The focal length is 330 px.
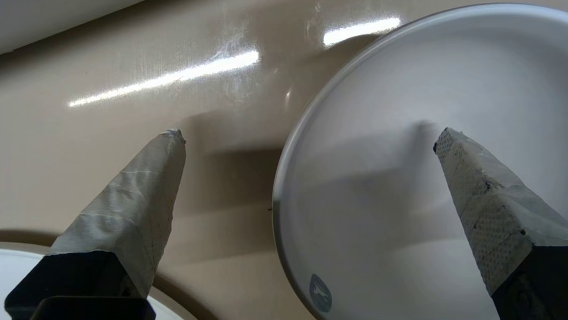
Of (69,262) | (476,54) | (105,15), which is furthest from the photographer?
(105,15)

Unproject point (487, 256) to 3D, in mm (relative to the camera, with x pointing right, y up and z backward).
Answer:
(53, -25, -87)

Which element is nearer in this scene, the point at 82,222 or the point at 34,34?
the point at 82,222

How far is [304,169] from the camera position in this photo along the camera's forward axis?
0.127m

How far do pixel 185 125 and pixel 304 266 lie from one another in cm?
8.9

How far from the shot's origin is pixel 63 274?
2.72 inches

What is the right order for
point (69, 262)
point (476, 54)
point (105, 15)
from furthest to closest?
1. point (105, 15)
2. point (476, 54)
3. point (69, 262)

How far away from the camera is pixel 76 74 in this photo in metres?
0.155

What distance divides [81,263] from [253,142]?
10.2cm

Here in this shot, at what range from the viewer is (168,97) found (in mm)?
158

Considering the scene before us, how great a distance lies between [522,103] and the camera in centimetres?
11.9

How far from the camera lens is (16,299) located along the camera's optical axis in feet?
0.216

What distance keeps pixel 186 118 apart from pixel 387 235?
0.108 meters

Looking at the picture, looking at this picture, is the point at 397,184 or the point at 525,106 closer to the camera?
the point at 525,106

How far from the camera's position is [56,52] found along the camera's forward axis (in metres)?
0.152

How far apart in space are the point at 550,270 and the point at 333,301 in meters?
0.067

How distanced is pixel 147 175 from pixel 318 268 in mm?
66

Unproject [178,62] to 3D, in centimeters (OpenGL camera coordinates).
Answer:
(-4.9, 4.5, -15.3)

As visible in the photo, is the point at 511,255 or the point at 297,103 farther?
the point at 297,103

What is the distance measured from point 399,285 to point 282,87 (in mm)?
100

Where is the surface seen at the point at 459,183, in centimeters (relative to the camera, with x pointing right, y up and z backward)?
(5.5, -0.8, -10.5)

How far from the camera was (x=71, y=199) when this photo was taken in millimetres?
172

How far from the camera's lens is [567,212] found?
0.120 meters
